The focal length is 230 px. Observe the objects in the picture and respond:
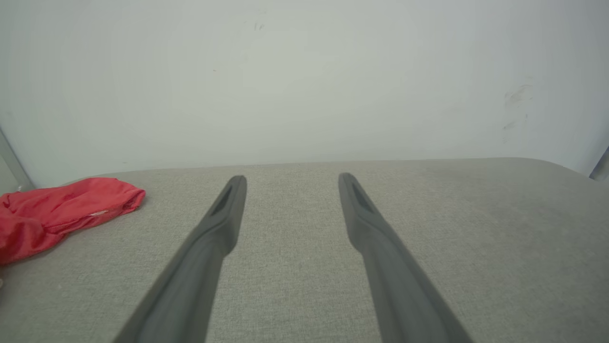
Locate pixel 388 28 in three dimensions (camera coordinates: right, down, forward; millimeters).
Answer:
(200, -319, 535)

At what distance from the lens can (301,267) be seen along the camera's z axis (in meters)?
0.24

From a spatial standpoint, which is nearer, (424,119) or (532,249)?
(532,249)

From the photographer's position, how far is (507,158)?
529 millimetres

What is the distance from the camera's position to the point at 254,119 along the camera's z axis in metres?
0.59

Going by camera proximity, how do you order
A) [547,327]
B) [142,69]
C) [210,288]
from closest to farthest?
[210,288]
[547,327]
[142,69]

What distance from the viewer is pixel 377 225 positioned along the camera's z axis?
74mm

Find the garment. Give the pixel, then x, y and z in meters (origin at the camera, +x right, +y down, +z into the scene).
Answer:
(57, 211), at (-0.309, 0.060, 0.278)

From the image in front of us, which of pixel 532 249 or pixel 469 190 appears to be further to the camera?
pixel 469 190

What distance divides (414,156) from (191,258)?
0.74m

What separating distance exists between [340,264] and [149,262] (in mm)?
203

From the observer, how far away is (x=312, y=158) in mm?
658

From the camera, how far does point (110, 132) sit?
0.57 metres

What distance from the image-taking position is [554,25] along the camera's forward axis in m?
0.57

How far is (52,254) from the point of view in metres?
0.25

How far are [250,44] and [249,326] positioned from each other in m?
0.52

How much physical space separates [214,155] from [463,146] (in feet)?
2.41

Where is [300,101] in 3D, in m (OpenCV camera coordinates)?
(-0.005, -0.158, 0.585)
